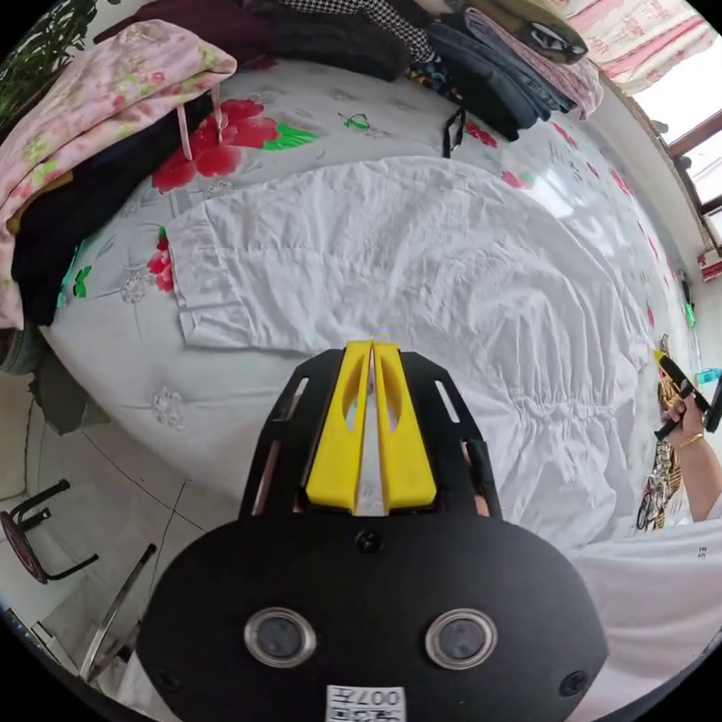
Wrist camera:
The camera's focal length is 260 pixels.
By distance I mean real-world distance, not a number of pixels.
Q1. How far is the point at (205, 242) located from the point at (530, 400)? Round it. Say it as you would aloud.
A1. forty-four centimetres

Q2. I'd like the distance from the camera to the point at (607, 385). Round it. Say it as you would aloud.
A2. thirty-two centimetres

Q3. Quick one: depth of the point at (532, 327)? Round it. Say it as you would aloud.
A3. thirty-two centimetres

